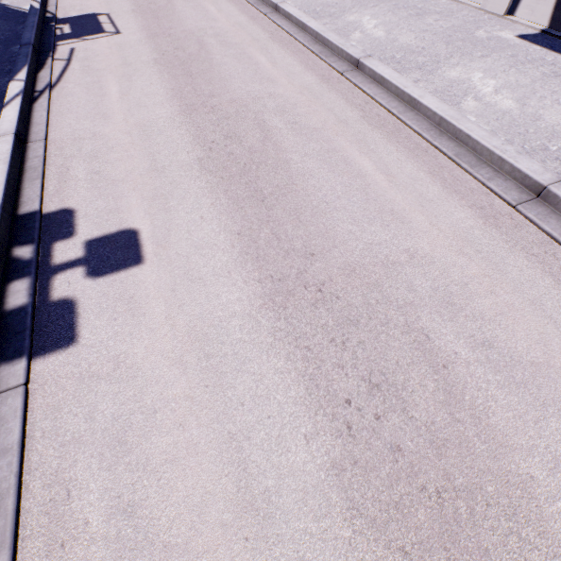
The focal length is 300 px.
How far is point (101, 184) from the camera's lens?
196 inches

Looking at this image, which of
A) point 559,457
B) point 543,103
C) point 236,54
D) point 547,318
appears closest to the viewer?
point 559,457

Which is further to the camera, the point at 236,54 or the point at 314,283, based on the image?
the point at 236,54

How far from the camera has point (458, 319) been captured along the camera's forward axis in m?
3.49

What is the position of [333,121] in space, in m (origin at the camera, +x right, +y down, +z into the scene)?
(1.05, -3.16, 5.93)

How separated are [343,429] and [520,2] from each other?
12126 millimetres

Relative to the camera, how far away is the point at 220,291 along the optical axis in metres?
3.75

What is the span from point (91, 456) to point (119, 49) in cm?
1037

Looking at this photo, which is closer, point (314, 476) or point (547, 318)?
point (314, 476)

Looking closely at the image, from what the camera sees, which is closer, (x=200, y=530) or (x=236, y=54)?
(x=200, y=530)

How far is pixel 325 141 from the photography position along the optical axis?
555cm

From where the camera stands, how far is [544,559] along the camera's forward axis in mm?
2385

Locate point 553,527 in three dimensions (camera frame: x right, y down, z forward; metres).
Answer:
(2.14, 1.93, 2.49)

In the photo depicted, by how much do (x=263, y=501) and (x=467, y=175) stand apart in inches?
209

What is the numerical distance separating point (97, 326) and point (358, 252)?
336 cm

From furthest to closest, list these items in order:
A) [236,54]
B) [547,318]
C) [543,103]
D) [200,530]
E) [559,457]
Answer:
[236,54] → [543,103] → [547,318] → [559,457] → [200,530]

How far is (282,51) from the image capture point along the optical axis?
7981 mm

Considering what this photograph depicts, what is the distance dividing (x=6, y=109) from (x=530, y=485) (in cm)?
987

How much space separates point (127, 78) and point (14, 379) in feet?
24.3

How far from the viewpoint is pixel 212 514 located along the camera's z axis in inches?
100

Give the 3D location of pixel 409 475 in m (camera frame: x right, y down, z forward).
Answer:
(1.11, 1.67, 2.68)

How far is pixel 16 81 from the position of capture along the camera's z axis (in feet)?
21.8

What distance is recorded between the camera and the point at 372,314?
354 cm
